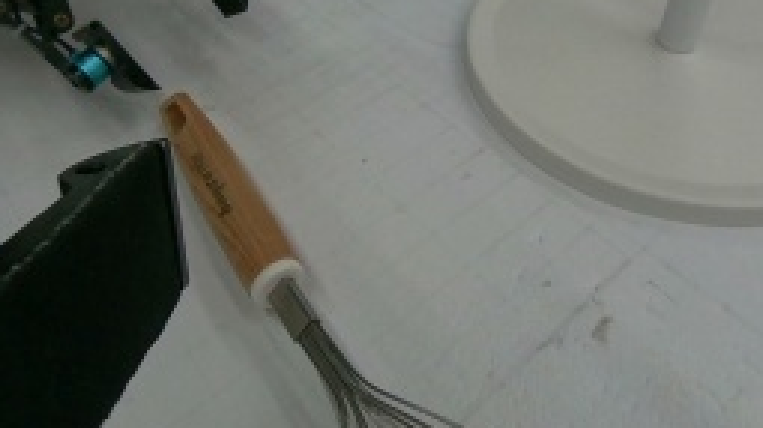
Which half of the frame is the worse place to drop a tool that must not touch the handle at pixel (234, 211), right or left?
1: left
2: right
1
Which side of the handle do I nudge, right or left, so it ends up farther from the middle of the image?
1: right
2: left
1
